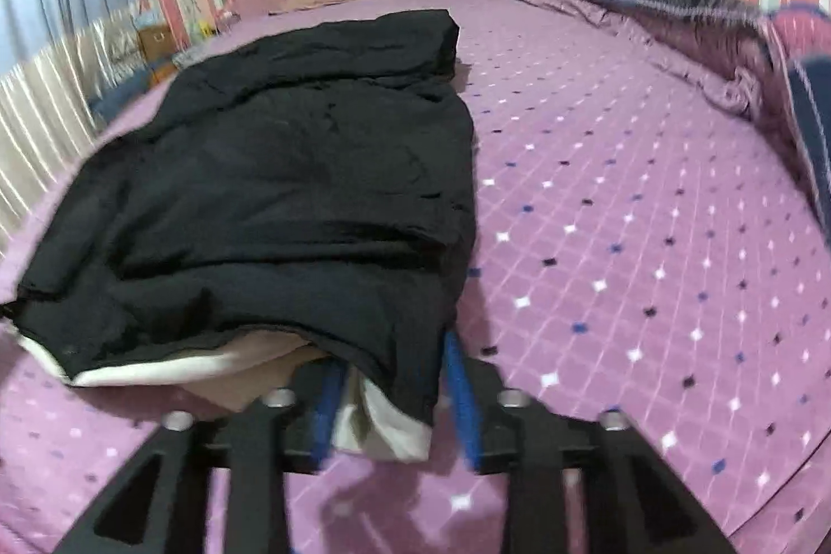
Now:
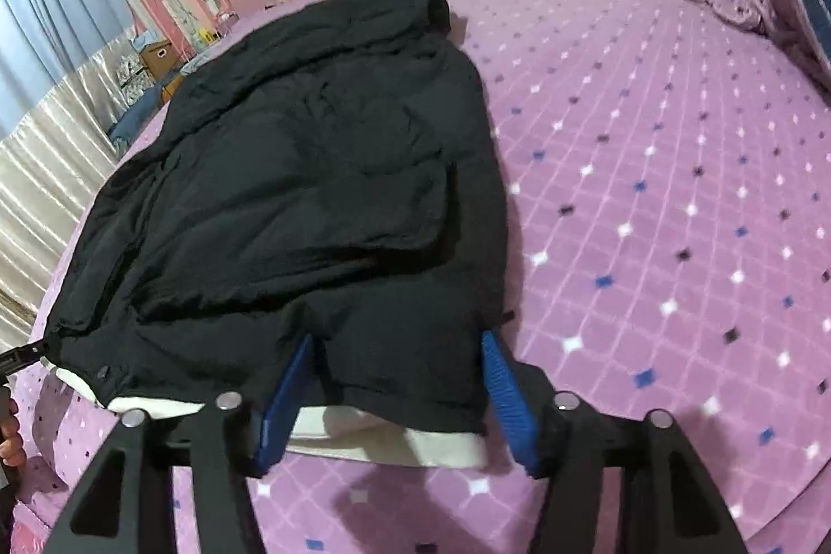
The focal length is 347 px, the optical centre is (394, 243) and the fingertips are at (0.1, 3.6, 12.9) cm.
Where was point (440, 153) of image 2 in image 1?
[439, 196]
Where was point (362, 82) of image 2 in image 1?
[367, 110]
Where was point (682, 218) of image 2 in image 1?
[651, 280]
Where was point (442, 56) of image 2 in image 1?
[445, 100]
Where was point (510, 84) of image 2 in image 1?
[507, 138]
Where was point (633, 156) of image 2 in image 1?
[613, 221]
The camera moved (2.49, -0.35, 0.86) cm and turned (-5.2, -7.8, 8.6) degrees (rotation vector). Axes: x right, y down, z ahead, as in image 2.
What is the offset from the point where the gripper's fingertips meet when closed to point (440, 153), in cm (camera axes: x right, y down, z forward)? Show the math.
Same point in image 1: (439, 196)
Lens distortion: small
Without the rotation = (439, 196) rotated by (5.2, 7.8, -8.6) degrees = (479, 152)
Parallax in x = 479 − 440 = 39 px
Pixels from centre = 479 − 394 = 85 px
Depth = (focal length × move right − pixels from centre × move ahead) ÷ parallax = (347 × 2.49 − 85 × 0.86) ÷ 39 = (864.03 − 73.1) ÷ 39 = 790.93 ÷ 39 = 20.3 cm
Right of the camera ≈ 2.8 cm
Down from the camera ≈ -5.4 cm
Offset = (right, down, depth) − fingertips = (2.8, -5.4, 20.3) − (0.1, 3.6, 12.9) = (2.7, -9.0, 7.4) cm
Between the fingers? no
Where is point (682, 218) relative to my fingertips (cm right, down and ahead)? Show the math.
Same point in image 1: (651, 280)
Lens distortion: too large to triangulate
Depth by eye ≈ 13.4 cm
Right of the camera ≈ 15.1 cm
Down from the camera ≈ -1.3 cm
Offset = (right, down, depth) − fingertips = (15.1, -1.3, 13.4) − (0.1, 3.6, 12.9) = (15.0, -4.9, 0.5) cm
Between the fingers? no
